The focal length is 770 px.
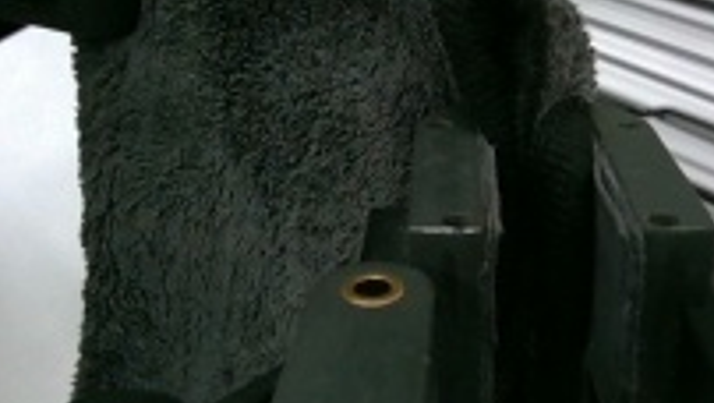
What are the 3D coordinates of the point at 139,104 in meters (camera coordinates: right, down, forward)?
(-0.046, -0.021, 0.170)

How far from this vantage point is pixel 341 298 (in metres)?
0.07

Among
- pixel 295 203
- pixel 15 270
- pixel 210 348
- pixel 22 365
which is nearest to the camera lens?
pixel 295 203

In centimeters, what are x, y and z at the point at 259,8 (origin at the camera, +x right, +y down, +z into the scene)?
(-1.8, -3.6, 14.3)

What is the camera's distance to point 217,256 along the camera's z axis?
0.16 meters

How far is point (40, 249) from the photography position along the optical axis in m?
0.36

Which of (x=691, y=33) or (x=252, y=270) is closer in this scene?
(x=252, y=270)

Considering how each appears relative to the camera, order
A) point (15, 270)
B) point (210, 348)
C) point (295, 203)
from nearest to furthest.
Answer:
1. point (295, 203)
2. point (210, 348)
3. point (15, 270)

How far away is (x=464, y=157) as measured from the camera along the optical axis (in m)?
0.09

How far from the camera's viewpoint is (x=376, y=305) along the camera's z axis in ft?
0.23

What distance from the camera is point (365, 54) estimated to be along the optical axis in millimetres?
120

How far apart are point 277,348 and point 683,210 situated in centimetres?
8.9

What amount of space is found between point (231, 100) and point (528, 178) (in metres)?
0.08

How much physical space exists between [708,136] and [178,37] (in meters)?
0.22

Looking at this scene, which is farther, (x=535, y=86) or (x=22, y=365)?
(x=22, y=365)

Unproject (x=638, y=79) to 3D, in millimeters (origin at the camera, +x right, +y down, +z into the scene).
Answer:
(125, -53, 324)

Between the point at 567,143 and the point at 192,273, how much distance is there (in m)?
0.10

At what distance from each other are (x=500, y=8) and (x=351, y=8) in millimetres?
34

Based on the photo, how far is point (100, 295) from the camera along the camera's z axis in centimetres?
18.6

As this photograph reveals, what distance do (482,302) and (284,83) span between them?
0.08 m

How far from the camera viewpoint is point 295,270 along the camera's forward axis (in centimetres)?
13.9

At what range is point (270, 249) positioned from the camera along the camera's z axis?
5.77 inches
